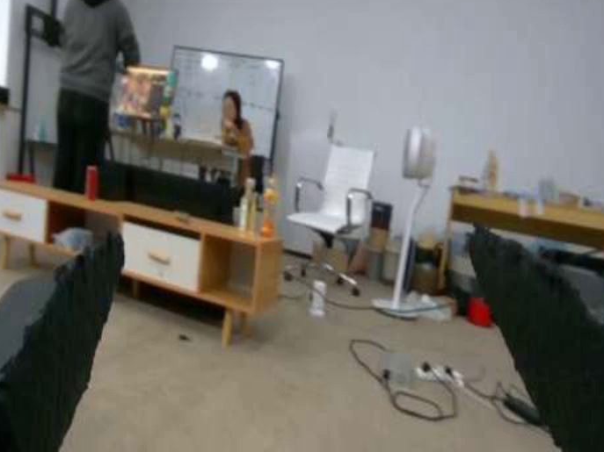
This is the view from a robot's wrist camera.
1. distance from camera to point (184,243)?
6.3 feet.
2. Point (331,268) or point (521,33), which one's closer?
Point (331,268).
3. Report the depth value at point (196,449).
3.7 feet.
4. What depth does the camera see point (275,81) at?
15.2 feet.
